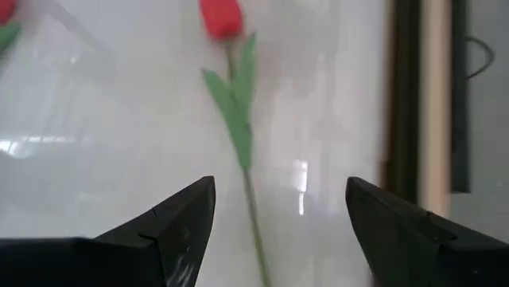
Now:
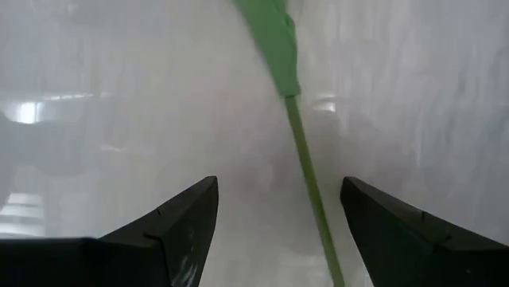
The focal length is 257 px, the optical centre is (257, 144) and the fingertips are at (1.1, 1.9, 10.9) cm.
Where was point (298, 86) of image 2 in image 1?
[250, 161]
